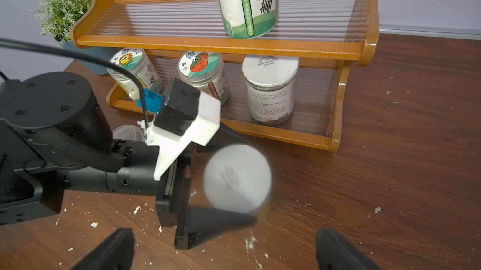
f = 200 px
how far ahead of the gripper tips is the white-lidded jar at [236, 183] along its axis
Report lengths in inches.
About 4.9 in
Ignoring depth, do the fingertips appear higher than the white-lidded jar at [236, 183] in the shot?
No
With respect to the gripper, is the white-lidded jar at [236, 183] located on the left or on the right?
Right
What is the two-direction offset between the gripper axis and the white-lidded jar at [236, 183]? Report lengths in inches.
Right 0.9 in / down 3.0 in
